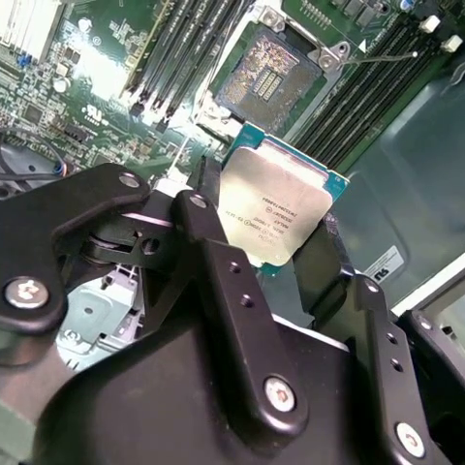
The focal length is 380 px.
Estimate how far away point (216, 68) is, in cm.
26.0
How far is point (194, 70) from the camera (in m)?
0.260
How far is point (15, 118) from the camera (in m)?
0.284
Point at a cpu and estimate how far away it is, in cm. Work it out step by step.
Pixel: (276, 205)
Edge pixels: (220, 174), (313, 228)
Apparent span = √((313 - 220)² + (228 - 174)²) = 108 px
Real span ≈ 4.2 cm
Depth = focal length · real span / apparent span = 380 · 4.2 / 108 = 14.8 cm
